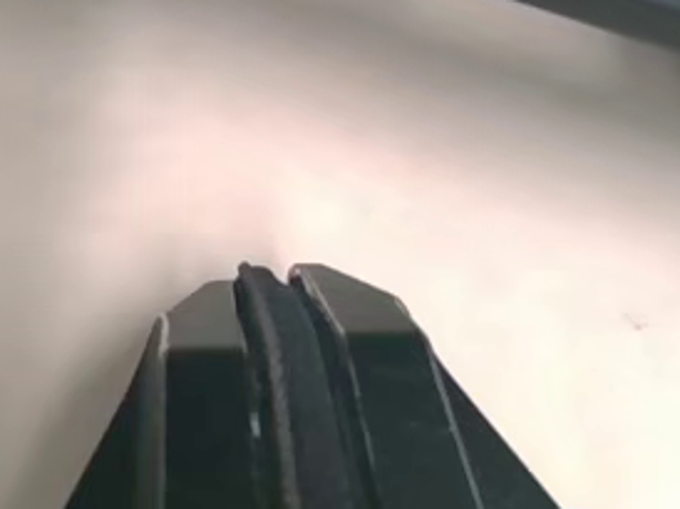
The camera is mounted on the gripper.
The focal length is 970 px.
| depth to the spot at pixel (199,341) | 7.3 cm |
| estimated 3D distance, the spot at pixel (199,341) to the spot at pixel (239,448) | 1.1 cm |
| the spot at pixel (227,276) depth value | 10.3 cm |
| the spot at pixel (482,197) depth | 11.8 cm |
| farther target (the spot at pixel (239,448), the spot at pixel (184,259)) | The spot at pixel (184,259) |
